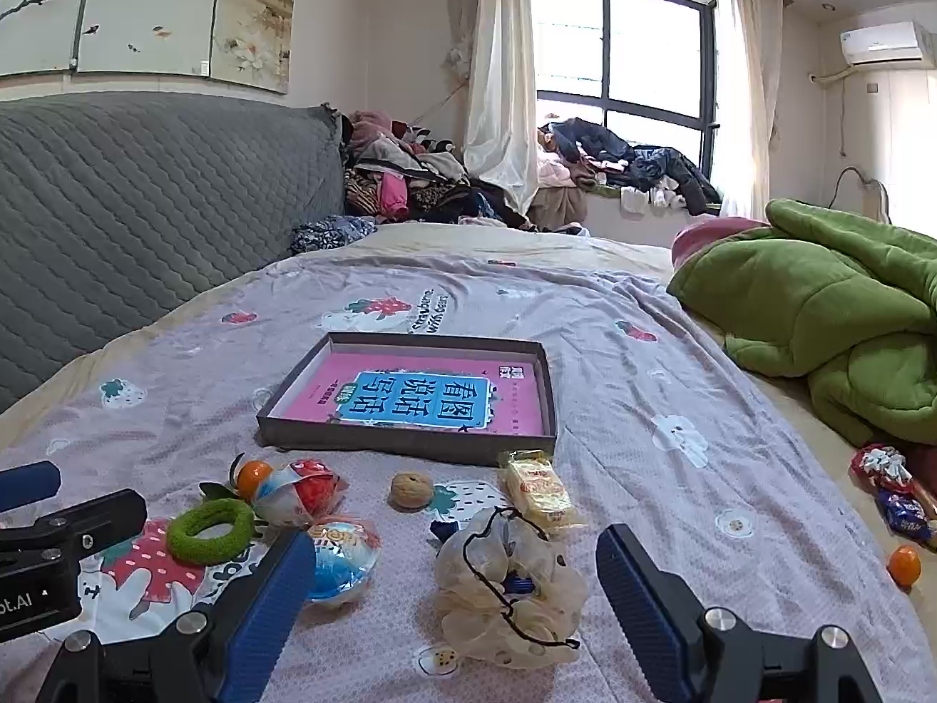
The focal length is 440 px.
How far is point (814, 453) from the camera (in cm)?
41.4
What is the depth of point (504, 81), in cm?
205.8
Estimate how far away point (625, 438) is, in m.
0.442
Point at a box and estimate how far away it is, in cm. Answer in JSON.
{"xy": [406, 444], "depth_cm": 40.9}
